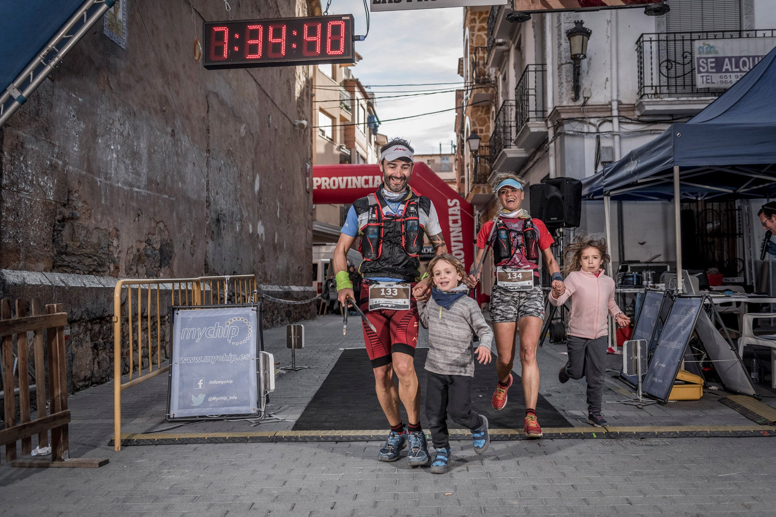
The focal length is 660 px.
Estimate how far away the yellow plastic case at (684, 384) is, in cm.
612.5
